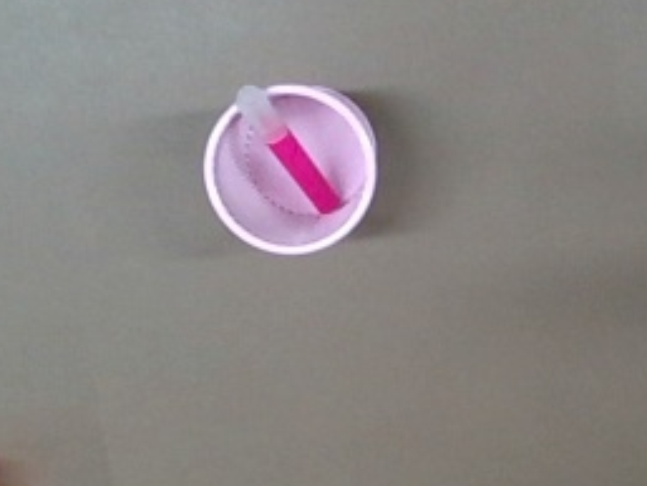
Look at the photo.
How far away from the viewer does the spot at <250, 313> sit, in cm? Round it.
Its depth is about 64 centimeters.
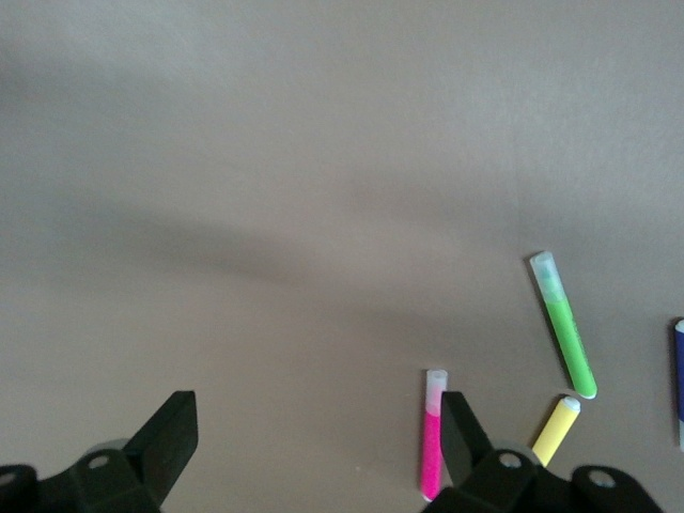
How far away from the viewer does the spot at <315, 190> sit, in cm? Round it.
Its depth is about 28 centimeters.
